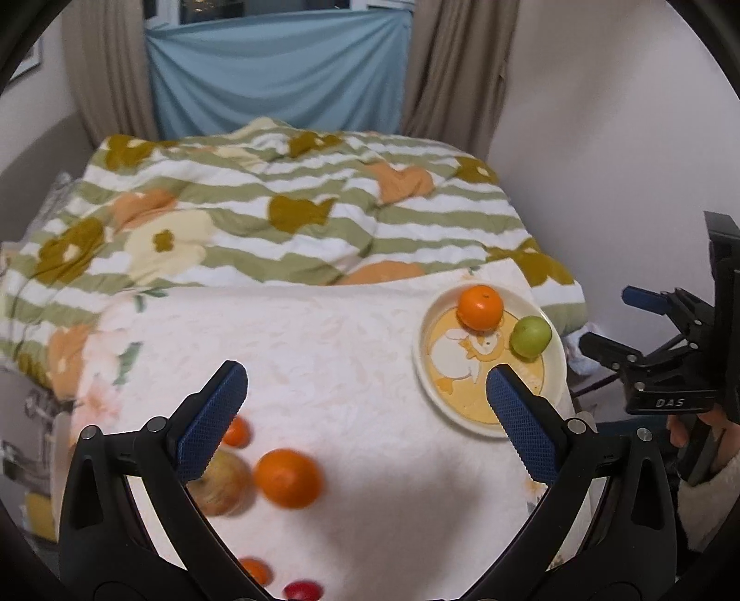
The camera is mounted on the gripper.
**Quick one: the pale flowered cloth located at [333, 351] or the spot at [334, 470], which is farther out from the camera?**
pale flowered cloth located at [333, 351]

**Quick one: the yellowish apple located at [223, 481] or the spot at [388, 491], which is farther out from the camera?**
spot at [388, 491]

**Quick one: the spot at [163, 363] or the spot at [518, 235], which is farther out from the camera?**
spot at [518, 235]

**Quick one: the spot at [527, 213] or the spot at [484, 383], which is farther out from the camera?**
spot at [527, 213]

